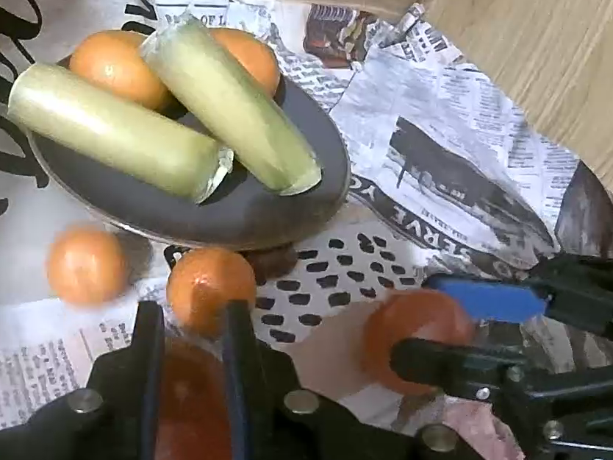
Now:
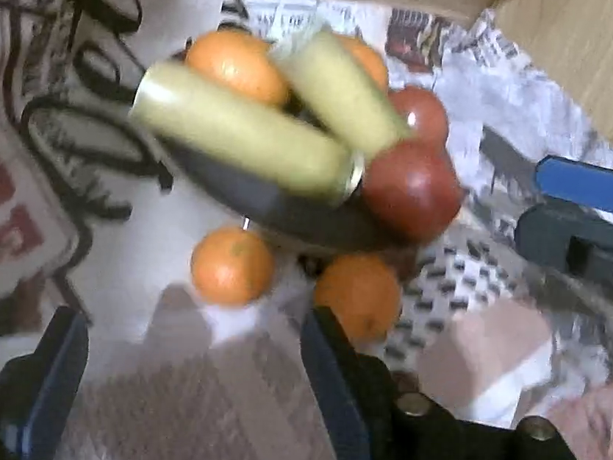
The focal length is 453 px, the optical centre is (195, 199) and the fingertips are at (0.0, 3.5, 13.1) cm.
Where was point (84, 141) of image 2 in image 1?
out of view
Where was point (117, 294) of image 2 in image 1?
out of view
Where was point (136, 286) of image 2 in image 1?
[3, 274]
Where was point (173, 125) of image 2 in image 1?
[42, 125]
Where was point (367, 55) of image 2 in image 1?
[251, 50]
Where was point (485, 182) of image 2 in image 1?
[391, 175]
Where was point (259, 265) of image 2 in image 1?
[112, 255]
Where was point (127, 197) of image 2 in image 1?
[7, 193]
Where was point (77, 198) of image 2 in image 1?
out of view
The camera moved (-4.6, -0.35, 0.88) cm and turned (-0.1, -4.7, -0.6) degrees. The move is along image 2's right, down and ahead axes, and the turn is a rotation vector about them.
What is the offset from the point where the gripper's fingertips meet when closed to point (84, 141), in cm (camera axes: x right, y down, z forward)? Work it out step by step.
Same point in image 1: out of view, so can't triangulate
Depth ~ 23.6 cm
Right of the camera = (x - centre x) * depth / focal length = (84 - 195) * 23.6 / 453 = -5.8 cm
Down from the camera = (y - centre y) * depth / focal length = (141 - 199) * 23.6 / 453 = -3.0 cm
Offset = (right, down, depth) - fingertips = (-5.8, -3.0, 23.6) - (0.0, 3.5, 13.1) = (-5.8, -6.5, 10.5) cm
Is that point where the fingertips would close? no
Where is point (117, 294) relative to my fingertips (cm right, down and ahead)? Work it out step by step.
Same point in image 1: out of view, so can't triangulate
Depth ~ 18.1 cm
Right of the camera = (x - centre x) * depth / focal length = (117 - 195) * 18.1 / 453 = -3.1 cm
Down from the camera = (y - centre y) * depth / focal length = (294 - 199) * 18.1 / 453 = 3.8 cm
Offset = (right, down, depth) - fingertips = (-3.1, 3.8, 18.1) - (0.0, 3.5, 13.1) = (-3.1, 0.3, 5.0) cm
Is that point where the fingertips would close? no
